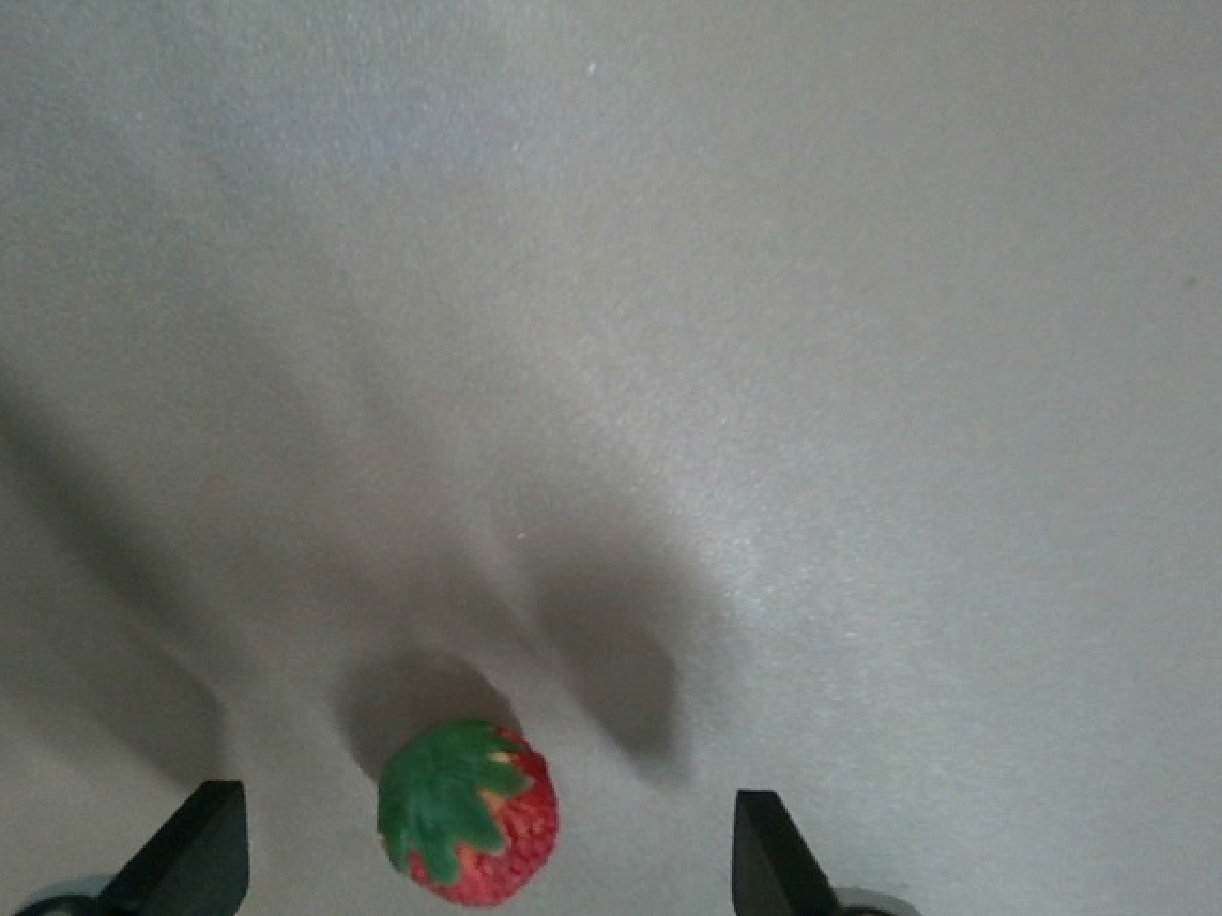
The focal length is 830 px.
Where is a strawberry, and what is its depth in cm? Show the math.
Pixel: (467, 797)
Endpoints: (403, 747), (532, 876)
Size in pixels = √((532 - 403)² + (876 - 747)²) = 182 px
Real size ≈ 3.2 cm
Depth = focal length · real size / size in pixels = 830 · 3.2 / 182 = 14.6 cm
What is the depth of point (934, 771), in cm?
16.9
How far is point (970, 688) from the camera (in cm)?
16.5
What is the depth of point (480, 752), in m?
0.15
